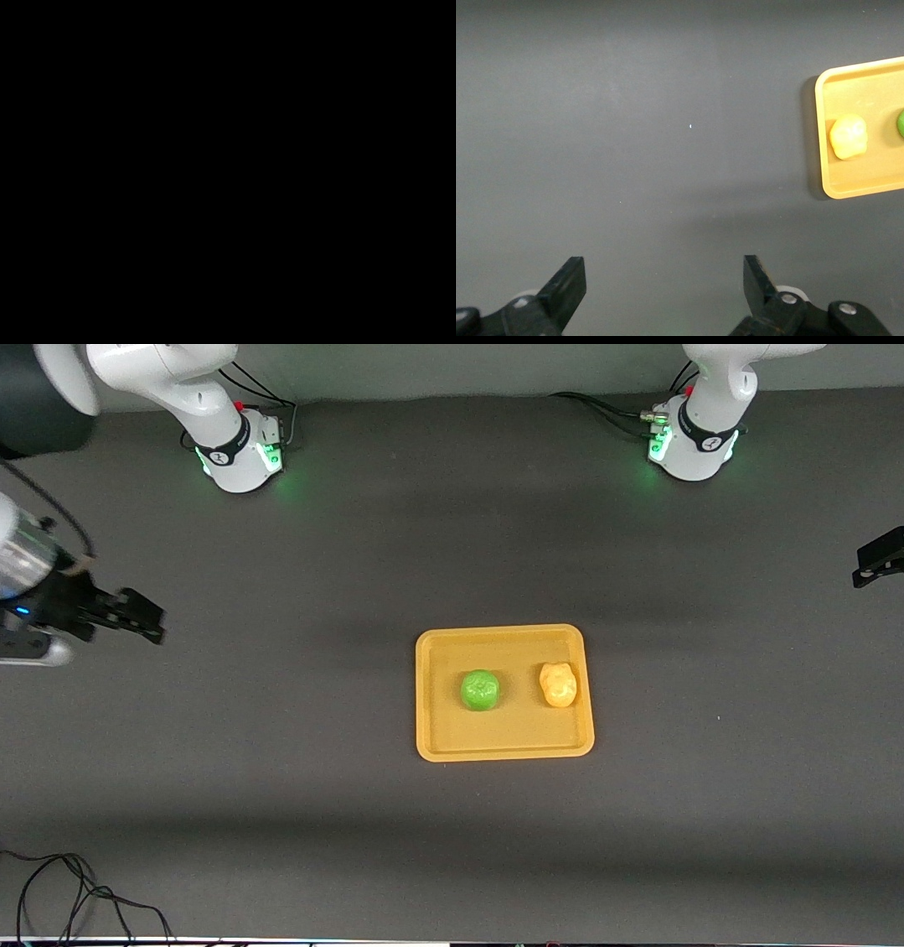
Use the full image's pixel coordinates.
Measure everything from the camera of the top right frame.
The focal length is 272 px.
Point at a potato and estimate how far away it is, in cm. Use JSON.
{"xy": [848, 136], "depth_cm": 51.1}
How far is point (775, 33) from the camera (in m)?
0.528
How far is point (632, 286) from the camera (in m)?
0.587
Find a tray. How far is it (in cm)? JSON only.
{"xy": [848, 188], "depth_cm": 56.4}
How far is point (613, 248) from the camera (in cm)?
57.5
